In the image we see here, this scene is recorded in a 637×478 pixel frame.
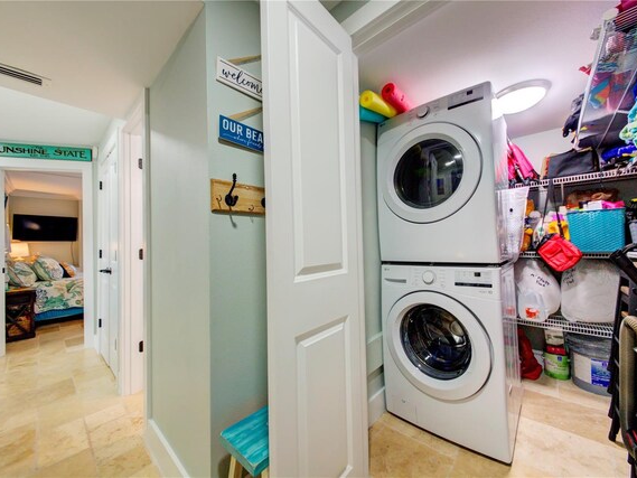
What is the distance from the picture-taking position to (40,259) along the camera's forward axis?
4289 mm

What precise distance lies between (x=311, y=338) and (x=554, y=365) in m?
2.23

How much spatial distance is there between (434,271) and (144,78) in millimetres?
1860

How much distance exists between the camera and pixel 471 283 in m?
1.25

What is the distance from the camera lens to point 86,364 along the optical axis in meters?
2.57

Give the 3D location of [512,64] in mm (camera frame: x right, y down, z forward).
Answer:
(1193, -1072, 1536)

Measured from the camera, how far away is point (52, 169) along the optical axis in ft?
9.40

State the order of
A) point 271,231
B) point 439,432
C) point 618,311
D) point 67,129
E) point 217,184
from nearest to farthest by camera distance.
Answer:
point 271,231 → point 217,184 → point 618,311 → point 439,432 → point 67,129

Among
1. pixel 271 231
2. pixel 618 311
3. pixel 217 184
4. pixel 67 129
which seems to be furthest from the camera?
pixel 67 129

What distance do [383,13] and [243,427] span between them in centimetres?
166

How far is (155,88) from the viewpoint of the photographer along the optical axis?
142cm

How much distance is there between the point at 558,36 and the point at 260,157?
5.54ft

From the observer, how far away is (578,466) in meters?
1.17

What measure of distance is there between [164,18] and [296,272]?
113cm

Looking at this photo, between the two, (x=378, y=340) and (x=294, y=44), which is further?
(x=378, y=340)

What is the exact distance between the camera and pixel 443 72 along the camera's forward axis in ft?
5.35

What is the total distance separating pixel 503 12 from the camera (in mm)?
1188

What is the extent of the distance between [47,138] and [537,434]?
456 cm

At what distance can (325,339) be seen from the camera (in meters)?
0.94

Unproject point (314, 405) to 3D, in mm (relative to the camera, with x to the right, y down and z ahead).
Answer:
(-12, 572, 888)

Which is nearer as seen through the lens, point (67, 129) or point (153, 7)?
point (153, 7)

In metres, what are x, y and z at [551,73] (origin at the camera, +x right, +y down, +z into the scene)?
(1.51, -1.07, 1.60)

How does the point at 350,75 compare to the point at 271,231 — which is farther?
the point at 350,75
